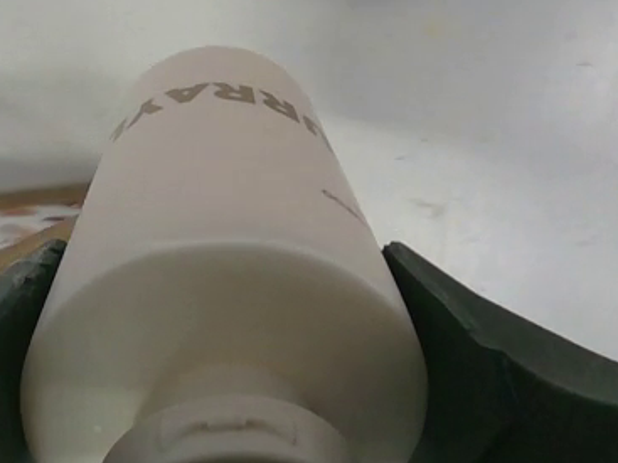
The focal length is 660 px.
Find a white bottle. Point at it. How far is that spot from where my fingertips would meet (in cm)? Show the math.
Where the fingertips would meet: at (228, 255), depth ≈ 14.9 cm
White bottle: at (226, 324), depth ≈ 9.8 cm
Ahead = object depth − fingertip depth = 9.8 − 14.9 = -5.1 cm
Right of the fingertips ≈ 0.0 cm
Down from the fingertips ≈ 0.4 cm
Distance = √(ahead² + right² + down²) = √((-5.1)² + 0.0² + 0.4²) = 5.1 cm
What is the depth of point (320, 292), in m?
0.099
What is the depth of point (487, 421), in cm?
8.6
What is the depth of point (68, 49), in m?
0.414
